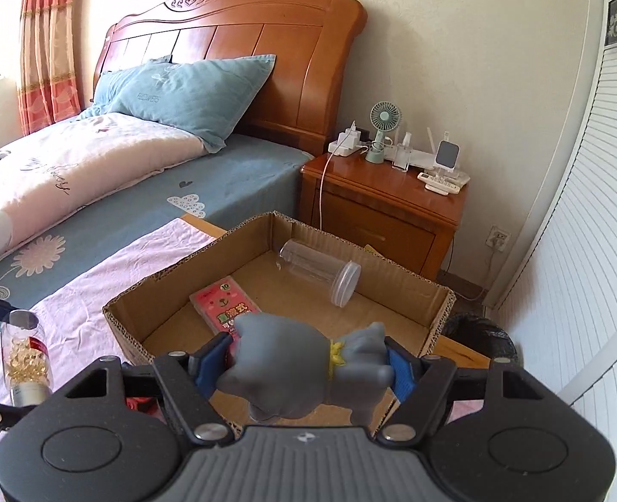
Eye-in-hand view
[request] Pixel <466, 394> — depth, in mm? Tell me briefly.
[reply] From where the picture was taken, pixel <466, 394> is about 81 millimetres away.
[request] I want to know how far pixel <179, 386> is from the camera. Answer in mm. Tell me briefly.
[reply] Pixel <179, 386> has a depth from the camera of 72 millimetres.
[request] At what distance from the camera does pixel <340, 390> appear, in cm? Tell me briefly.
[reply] Pixel <340, 390> is at a depth of 11.8 centimetres.
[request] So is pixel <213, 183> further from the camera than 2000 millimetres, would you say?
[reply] No
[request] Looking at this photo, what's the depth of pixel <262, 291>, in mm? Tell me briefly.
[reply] Pixel <262, 291> sits 376 millimetres from the camera.
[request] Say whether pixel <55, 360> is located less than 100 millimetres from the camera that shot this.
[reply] No
